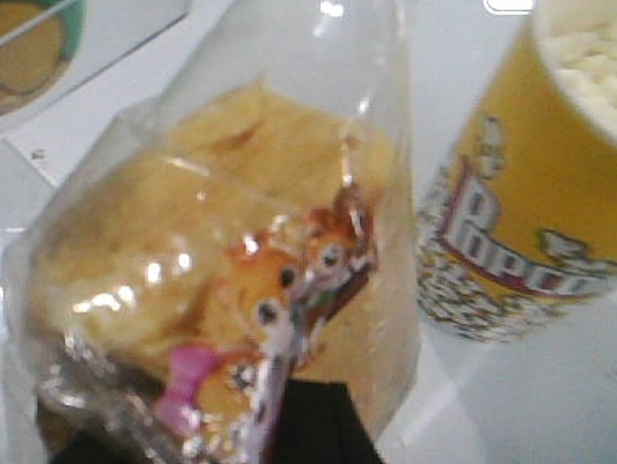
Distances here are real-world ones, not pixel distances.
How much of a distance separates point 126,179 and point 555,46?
0.664ft

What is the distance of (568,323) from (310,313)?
0.335m

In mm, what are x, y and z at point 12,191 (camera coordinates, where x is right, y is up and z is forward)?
(-150, 21, 395)

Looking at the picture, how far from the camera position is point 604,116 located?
0.273m

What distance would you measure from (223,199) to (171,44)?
361 millimetres

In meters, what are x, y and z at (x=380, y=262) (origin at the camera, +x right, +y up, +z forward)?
(0.013, -0.006, 0.148)

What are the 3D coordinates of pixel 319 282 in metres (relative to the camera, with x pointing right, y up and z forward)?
(0.002, -0.008, 0.125)

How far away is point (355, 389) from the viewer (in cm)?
15.1

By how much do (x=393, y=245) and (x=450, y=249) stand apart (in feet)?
0.678

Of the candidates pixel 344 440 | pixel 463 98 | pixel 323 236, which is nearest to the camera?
pixel 344 440

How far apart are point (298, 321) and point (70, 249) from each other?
35mm

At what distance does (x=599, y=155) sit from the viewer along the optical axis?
0.260 metres

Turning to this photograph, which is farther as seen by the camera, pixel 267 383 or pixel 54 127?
pixel 54 127

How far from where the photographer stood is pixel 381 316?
6.11 inches

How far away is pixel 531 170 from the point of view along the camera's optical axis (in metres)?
0.288

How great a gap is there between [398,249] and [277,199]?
43 millimetres

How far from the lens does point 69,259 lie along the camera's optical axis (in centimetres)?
11.4

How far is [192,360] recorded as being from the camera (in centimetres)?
9.9

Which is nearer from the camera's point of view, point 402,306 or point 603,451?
point 402,306

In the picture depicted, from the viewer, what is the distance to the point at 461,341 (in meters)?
0.410

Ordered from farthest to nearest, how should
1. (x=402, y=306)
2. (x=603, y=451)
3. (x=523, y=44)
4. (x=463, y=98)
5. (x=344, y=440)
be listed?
(x=463, y=98), (x=603, y=451), (x=523, y=44), (x=402, y=306), (x=344, y=440)

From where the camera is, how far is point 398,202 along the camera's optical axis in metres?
0.162

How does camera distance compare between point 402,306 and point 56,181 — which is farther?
point 56,181
